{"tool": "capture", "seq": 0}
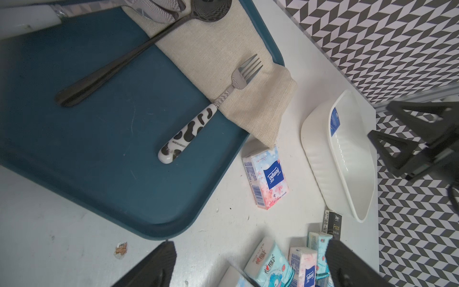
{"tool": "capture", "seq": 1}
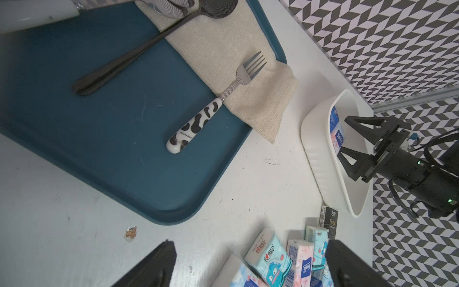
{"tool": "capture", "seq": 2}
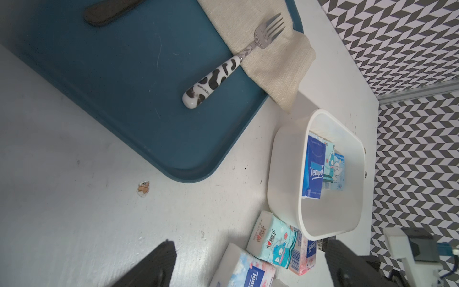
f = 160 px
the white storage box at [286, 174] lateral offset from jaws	Right: 6.2 cm
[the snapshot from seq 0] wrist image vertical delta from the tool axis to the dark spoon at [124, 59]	Up: 9.2 cm
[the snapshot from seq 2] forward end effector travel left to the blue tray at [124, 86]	7.9 cm
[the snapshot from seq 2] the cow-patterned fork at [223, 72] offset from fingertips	Left: 1.8 cm / up: 8.1 cm / forward: 13.2 cm
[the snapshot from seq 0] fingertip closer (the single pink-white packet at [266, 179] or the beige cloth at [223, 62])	The single pink-white packet
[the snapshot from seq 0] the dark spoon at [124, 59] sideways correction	Left: 10.7 cm
